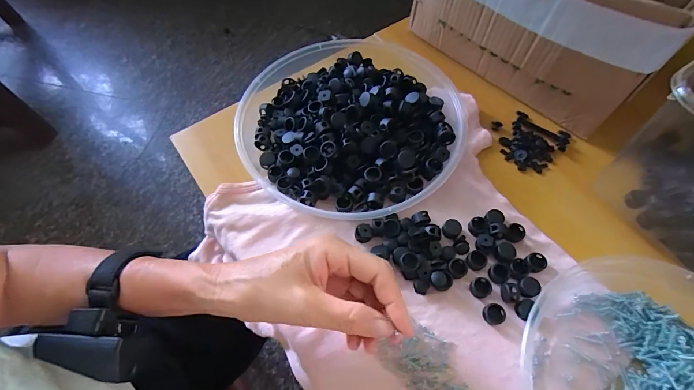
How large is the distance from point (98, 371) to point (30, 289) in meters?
0.097

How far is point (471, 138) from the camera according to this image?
1.242ft

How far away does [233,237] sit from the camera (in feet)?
1.097

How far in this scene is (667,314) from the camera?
0.910ft

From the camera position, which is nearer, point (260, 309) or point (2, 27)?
point (260, 309)

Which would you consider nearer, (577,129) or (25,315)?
(25,315)

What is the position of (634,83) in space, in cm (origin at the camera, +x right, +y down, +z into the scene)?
(26.7, -10.4, 31.8)

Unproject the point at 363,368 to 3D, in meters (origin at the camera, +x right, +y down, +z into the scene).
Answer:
(0.013, 0.142, 0.281)

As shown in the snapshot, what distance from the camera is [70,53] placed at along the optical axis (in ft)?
3.874

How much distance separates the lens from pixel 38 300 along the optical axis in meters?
0.269

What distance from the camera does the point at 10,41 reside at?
1.164 m

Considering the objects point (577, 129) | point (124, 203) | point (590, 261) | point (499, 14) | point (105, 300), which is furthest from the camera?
point (124, 203)

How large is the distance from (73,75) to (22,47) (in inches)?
8.71

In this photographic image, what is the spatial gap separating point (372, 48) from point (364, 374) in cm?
35.2

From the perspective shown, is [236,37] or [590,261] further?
[236,37]

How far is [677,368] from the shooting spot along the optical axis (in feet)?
0.846

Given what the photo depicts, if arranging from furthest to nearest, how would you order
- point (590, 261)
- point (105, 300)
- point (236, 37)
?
point (236, 37) → point (590, 261) → point (105, 300)

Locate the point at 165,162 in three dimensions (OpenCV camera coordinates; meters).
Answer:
(-0.519, -0.094, 0.982)

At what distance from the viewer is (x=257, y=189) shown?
0.355m

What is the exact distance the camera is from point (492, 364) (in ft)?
0.921

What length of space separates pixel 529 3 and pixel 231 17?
1.202 m

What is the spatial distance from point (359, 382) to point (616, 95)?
1.179 feet

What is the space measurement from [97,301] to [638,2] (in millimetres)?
478
